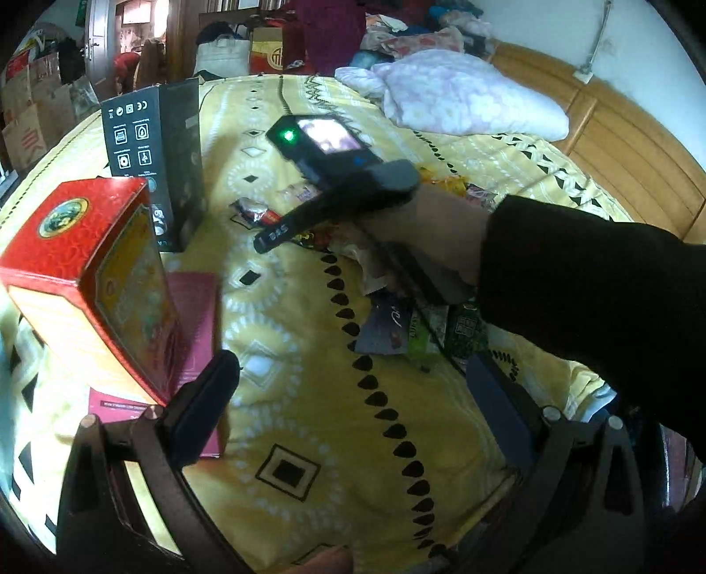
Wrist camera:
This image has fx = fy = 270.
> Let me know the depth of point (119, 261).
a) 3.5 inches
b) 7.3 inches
a
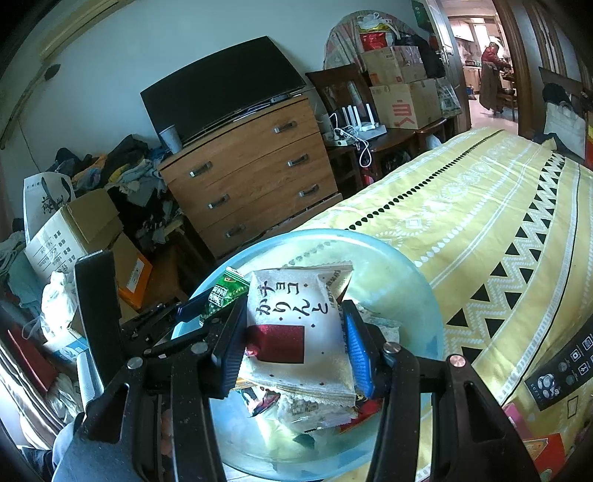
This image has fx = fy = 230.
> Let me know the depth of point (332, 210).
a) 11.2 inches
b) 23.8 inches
b
